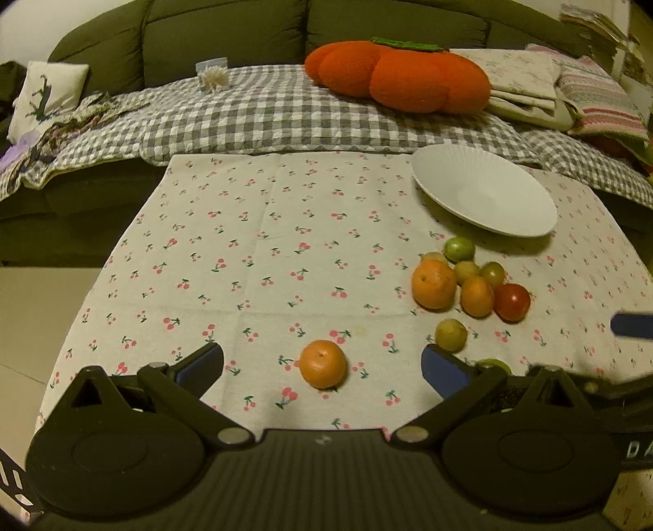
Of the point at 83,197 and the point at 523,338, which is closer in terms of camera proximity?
the point at 523,338

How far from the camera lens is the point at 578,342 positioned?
22.7cm

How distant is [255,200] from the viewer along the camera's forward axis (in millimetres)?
374

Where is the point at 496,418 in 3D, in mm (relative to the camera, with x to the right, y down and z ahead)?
(43, 35, 60)

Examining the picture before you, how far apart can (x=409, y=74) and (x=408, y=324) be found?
1.269ft

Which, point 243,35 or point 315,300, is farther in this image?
point 243,35

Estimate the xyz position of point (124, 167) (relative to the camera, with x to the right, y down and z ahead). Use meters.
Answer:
(-0.374, -0.203, 0.460)

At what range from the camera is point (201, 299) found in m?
0.272

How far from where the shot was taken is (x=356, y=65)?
40.7cm

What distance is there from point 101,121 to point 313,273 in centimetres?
79.3

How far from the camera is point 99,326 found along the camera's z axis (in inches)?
9.65

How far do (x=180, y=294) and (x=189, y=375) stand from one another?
18.9cm

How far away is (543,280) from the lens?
0.281 m

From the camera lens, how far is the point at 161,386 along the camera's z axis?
0.079 m

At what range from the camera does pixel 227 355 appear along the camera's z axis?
9.22 inches

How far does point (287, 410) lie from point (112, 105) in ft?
3.188

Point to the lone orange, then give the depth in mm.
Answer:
[323,364], 208 mm

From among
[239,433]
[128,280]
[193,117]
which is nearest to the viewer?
[239,433]
